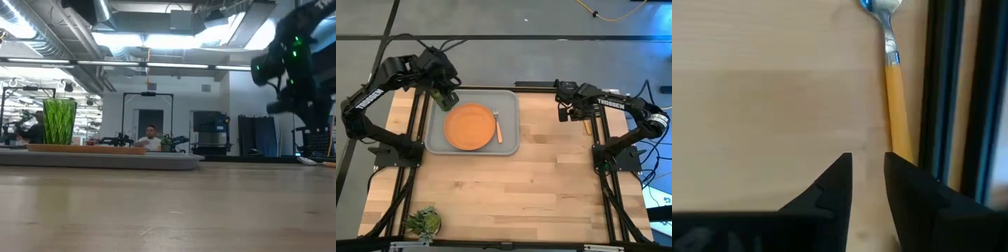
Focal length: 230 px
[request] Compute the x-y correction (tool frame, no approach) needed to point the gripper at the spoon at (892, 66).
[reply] 2.2 centimetres to the right / 3.7 centimetres up.
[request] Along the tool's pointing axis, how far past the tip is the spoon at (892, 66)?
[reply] 8.6 centimetres.
